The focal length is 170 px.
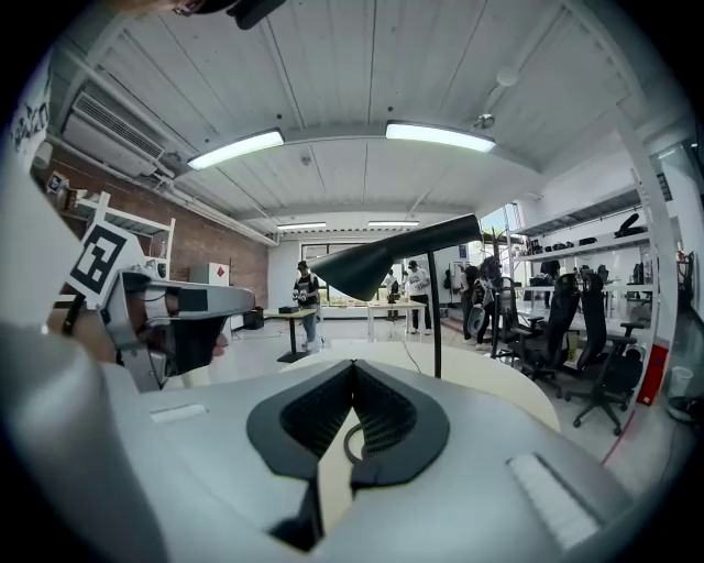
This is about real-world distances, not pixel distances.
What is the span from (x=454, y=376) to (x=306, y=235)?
3.84m

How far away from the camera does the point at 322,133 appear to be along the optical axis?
1.15m

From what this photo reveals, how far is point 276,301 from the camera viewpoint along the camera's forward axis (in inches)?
149.91

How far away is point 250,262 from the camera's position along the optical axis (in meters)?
3.46

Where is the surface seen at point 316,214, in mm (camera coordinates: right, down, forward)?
(-748, -1291, 3065)

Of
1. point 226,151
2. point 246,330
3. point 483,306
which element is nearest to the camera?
point 226,151

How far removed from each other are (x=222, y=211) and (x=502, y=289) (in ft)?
14.39

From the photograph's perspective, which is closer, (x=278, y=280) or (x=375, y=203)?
(x=375, y=203)

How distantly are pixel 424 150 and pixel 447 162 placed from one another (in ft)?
1.21

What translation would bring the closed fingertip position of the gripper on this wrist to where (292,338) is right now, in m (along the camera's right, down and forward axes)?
(-0.761, 0.649, 1.801)

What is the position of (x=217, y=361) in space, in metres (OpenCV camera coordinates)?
(-1.759, 1.028, 1.645)

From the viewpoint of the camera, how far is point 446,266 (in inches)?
141.62

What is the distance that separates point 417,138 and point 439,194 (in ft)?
5.10

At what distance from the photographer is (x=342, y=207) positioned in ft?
8.92

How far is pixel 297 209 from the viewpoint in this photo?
2.75m

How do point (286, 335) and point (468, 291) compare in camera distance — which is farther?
point (286, 335)

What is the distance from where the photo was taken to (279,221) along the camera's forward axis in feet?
10.68

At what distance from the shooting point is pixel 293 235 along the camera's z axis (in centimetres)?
375.2

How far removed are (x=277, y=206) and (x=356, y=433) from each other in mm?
3227

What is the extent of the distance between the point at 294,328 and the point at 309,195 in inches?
78.80

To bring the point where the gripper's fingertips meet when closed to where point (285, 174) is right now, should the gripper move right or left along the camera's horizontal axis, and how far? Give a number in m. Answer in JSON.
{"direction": "left", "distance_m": 0.889}

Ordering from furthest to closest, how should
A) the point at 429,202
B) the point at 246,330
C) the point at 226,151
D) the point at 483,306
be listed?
the point at 246,330 → the point at 429,202 → the point at 483,306 → the point at 226,151

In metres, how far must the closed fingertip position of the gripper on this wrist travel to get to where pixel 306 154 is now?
2.10

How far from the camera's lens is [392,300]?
2572 millimetres

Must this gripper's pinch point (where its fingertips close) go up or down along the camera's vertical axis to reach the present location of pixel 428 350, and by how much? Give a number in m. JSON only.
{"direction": "down", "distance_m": 0.245}

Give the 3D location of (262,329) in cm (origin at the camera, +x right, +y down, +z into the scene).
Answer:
(-193.4, 101.4, 314.9)

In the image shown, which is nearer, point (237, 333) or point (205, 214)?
point (205, 214)
